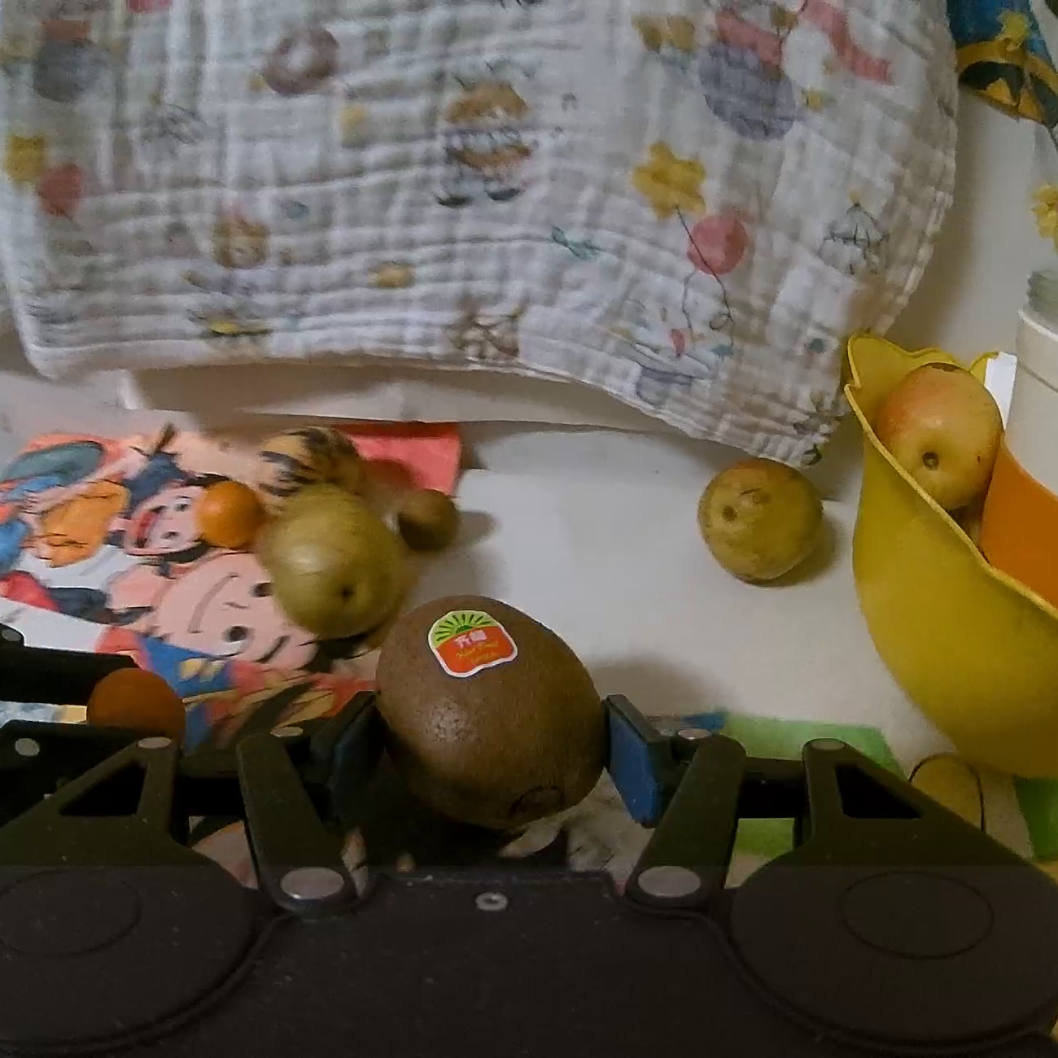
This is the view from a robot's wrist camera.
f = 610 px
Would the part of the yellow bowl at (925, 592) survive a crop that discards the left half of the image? Yes.
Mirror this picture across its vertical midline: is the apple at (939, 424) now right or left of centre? Left.
